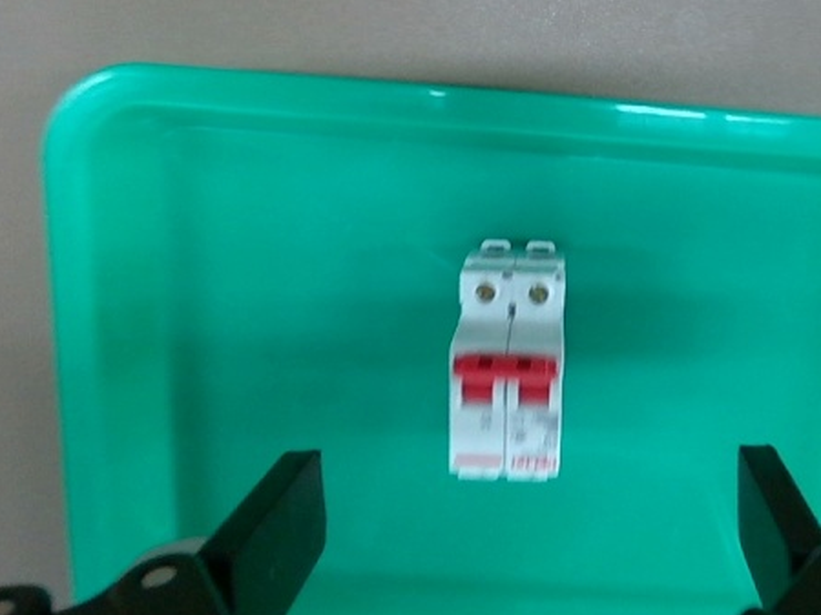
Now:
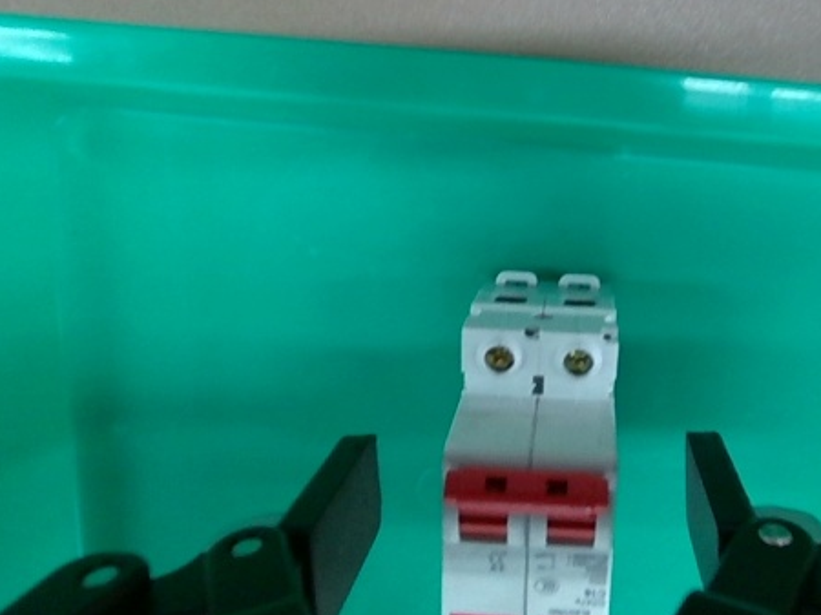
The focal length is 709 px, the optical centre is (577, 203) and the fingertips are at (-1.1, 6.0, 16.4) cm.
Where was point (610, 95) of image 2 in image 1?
[560, 116]
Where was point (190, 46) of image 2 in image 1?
[260, 82]
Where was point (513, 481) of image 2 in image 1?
[496, 360]
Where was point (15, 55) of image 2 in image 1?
[137, 90]
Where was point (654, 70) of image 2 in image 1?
[590, 98]
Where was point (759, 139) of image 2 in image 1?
[669, 145]
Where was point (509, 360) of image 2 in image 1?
[492, 293]
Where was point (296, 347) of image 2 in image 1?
[334, 298]
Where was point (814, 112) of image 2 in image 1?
[706, 126]
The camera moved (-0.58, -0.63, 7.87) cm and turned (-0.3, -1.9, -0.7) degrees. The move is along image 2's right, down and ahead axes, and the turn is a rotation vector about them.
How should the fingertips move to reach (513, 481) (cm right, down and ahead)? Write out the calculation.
Same point in image 1: (496, 360)
Lens distortion: small
Without the rotation = (496, 360) rotated by (0.3, 1.9, 0.7) degrees = (518, 355)
Shift in y = 355 − 481 = -126 px
Pixels from centre = 355 − 203 = 152 px
Depth = (focal length × move down − pixels from centre × move ahead) ÷ shift = (709 × (-0.63) − 152 × 7.87) ÷ (-126) = (-446.67 − 1196.24) ÷ (-126) = -1642.91 ÷ (-126) = 13.0 cm
Right of the camera = (x − centre x) × depth ÷ focal length = (513 − 577) × 13.0 ÷ 709 = -1.2 cm
Down from the camera = (y − centre y) × depth ÷ focal length = (481 − 203) × 13.0 ÷ 709 = 5.1 cm
Offset = (right, down, depth) − fingertips = (-1.2, 5.1, 13.0) − (-1.1, 6.0, 16.4) = (-0.1, -0.9, -3.4) cm
Would the fingertips close on that exact spot? maybe
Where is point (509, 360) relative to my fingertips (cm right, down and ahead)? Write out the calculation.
Same point in image 1: (492, 293)
Lens distortion: small
Without the rotation = (492, 293) rotated by (0.3, 1.9, 0.7) degrees = (515, 288)
Shift in y = 288 − 360 = -72 px
Pixels from centre = 288 − 203 = 85 px
Depth = (focal length × move down − pixels from centre × move ahead) ÷ shift = (709 × (-0.63) − 85 × 7.87) ÷ (-72) = (-446.67 − 668.95) ÷ (-72) = -1115.62 ÷ (-72) = 15.5 cm
Right of the camera = (x − centre x) × depth ÷ focal length = (509 − 577) × 15.5 ÷ 709 = -1.5 cm
Down from the camera = (y − centre y) × depth ÷ focal length = (360 − 203) × 15.5 ÷ 709 = 3.4 cm
Offset = (right, down, depth) − fingertips = (-1.5, 3.4, 15.5) − (-1.1, 6.0, 16.4) = (-0.4, -2.6, -0.9) cm
Would the fingertips close on that exact spot? no
